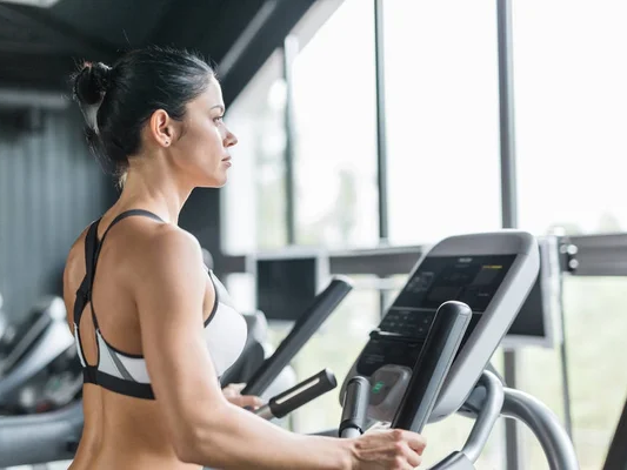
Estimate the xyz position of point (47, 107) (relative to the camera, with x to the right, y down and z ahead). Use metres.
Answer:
(-1.76, -0.85, 5.99)

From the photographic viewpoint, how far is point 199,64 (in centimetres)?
170

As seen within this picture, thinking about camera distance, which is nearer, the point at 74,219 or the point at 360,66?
the point at 360,66

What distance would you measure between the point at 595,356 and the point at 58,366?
2.79m

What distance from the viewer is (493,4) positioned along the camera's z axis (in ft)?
9.83

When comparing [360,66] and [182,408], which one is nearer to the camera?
[182,408]

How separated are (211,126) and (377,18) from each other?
6.88 ft

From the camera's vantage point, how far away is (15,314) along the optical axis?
589 cm

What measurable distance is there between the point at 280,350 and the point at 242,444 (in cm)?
72

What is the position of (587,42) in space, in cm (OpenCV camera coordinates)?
(83, -58, 273)

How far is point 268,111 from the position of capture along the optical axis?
4600mm

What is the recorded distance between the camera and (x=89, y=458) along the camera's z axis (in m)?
1.59

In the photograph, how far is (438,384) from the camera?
1301mm

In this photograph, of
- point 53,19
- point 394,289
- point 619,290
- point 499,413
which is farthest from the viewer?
point 53,19

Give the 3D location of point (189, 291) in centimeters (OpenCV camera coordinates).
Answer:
(-19, 9, 136)

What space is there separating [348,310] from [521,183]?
1.21m

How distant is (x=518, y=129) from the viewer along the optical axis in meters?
2.88

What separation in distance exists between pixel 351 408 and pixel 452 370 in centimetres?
18

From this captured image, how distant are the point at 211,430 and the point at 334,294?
2.33 ft

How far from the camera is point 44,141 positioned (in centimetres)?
598

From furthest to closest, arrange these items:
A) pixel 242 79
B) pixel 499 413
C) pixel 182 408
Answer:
pixel 242 79, pixel 499 413, pixel 182 408

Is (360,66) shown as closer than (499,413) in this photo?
No

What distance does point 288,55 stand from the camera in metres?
4.35
